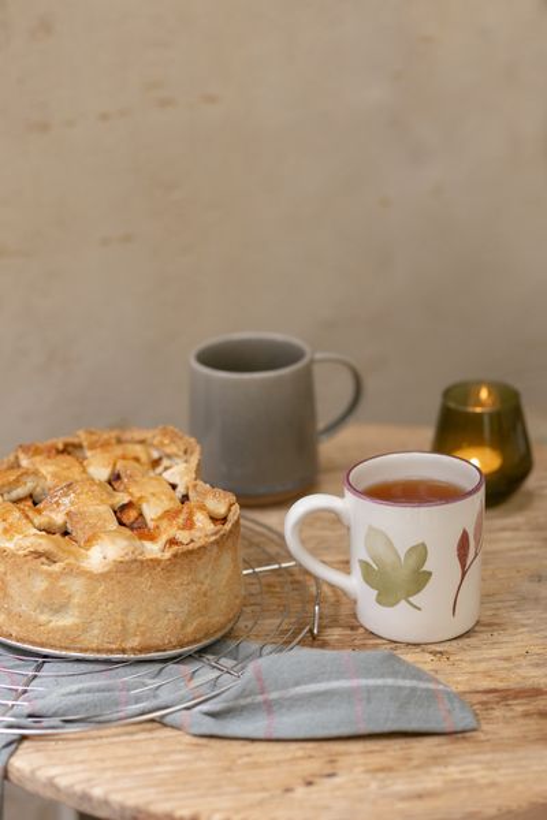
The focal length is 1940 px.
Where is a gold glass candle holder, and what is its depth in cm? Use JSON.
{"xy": [486, 433], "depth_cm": 138.0}
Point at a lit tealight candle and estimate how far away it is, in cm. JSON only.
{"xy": [482, 457], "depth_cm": 138.4}
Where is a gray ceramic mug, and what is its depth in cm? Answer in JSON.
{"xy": [260, 413], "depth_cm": 138.5}
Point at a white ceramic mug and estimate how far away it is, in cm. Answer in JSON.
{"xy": [405, 548], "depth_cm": 119.4}
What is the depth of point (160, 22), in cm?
172.8
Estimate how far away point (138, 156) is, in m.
1.767
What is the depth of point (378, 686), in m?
1.143
